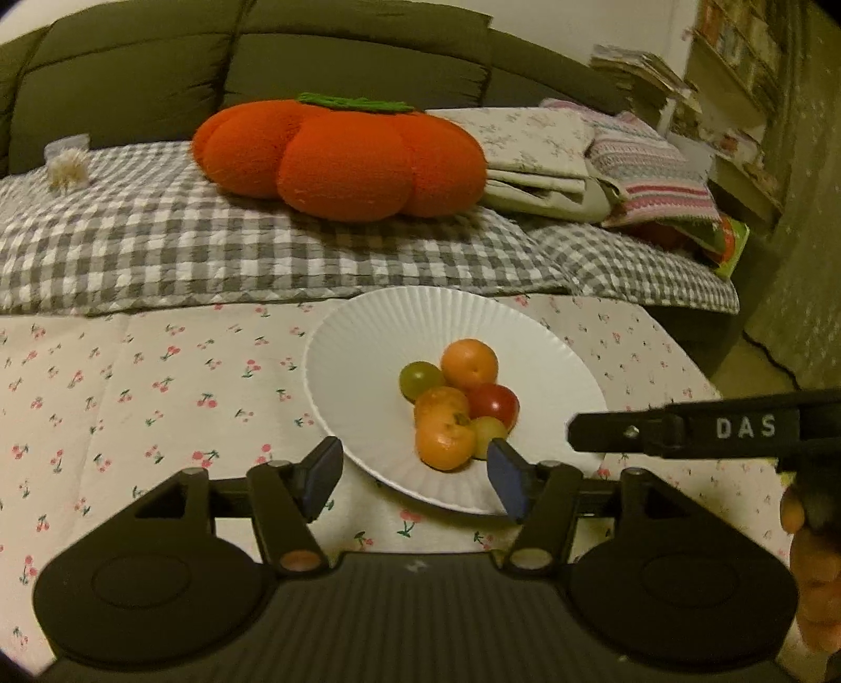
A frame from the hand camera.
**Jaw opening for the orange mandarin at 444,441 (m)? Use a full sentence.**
The orange mandarin at 444,441 is approximately 0.035m in width.

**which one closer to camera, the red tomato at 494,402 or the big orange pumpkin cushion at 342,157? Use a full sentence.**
Of the big orange pumpkin cushion at 342,157 and the red tomato at 494,402, the one nearer the lens is the red tomato.

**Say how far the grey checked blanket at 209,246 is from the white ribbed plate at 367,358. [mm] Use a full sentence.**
From the grey checked blanket at 209,246 to the white ribbed plate at 367,358 it is 187mm.

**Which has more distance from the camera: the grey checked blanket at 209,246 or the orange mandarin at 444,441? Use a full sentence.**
When the orange mandarin at 444,441 and the grey checked blanket at 209,246 are compared by camera distance, the farther is the grey checked blanket.

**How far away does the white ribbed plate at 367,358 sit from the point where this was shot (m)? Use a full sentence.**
The camera sees the white ribbed plate at 367,358 at a depth of 0.281m.

